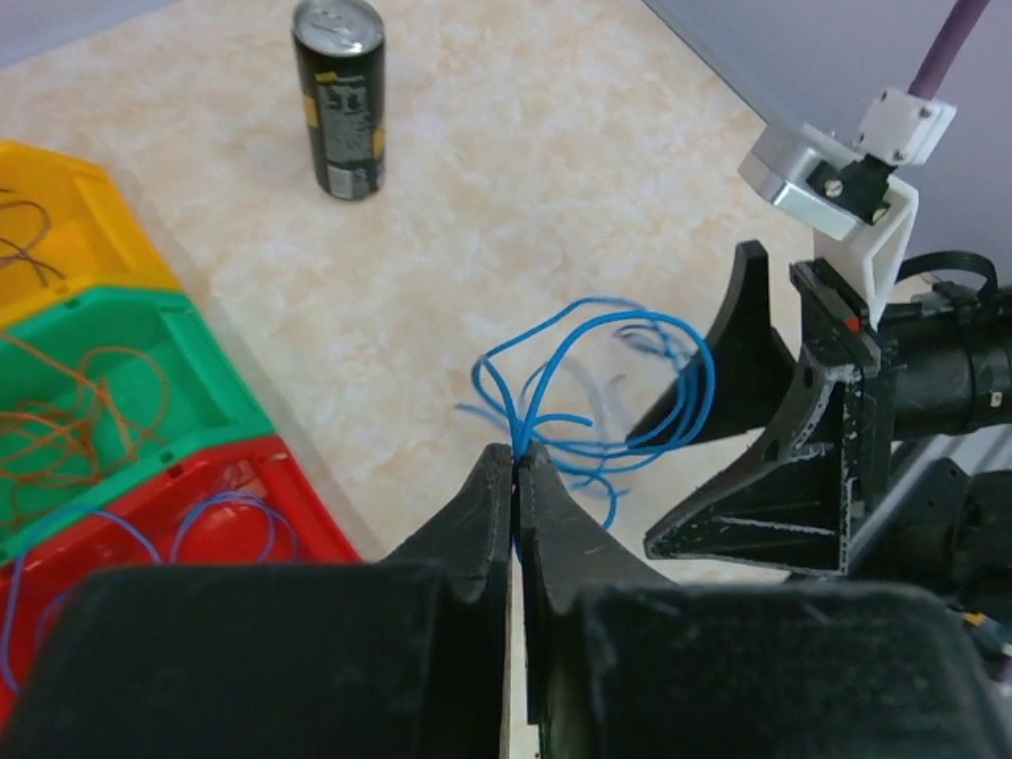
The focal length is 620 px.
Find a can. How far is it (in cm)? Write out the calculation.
Position in the image: (339, 38)
Edge pixels: (304, 100), (383, 100)
Size in pixels = 383 − 304 = 79 px
Actual size ≈ 5.2 cm
Depth = focal length × actual size ÷ size in pixels = 620 × 5.2 ÷ 79 = 40.8 cm
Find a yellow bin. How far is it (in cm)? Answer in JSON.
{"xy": [71, 237], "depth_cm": 43.6}
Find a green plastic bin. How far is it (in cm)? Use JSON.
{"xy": [212, 411], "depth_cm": 39.4}
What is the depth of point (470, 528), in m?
0.092
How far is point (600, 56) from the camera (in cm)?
61.3
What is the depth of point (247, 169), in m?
0.498
